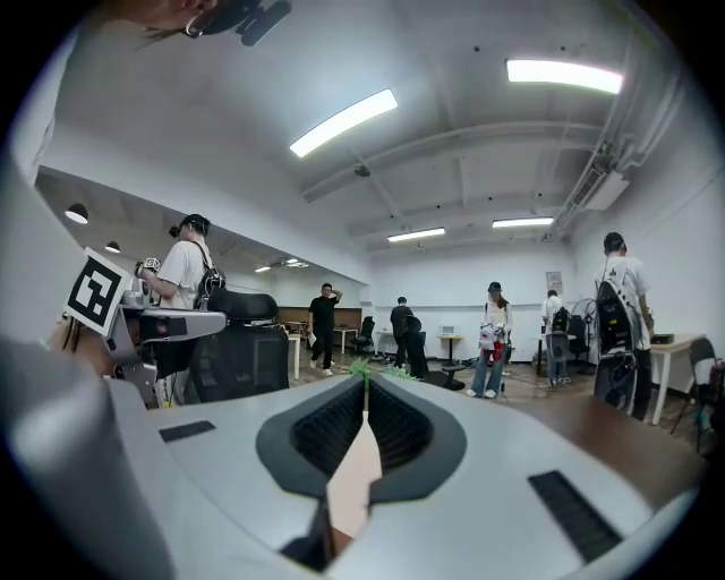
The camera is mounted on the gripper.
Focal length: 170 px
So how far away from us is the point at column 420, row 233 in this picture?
approximately 11 feet
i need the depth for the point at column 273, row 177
approximately 8 feet
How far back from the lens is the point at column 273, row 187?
approximately 8 feet
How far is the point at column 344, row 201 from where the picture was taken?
approximately 11 feet
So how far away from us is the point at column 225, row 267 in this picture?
approximately 17 feet
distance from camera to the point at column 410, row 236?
approximately 11 feet
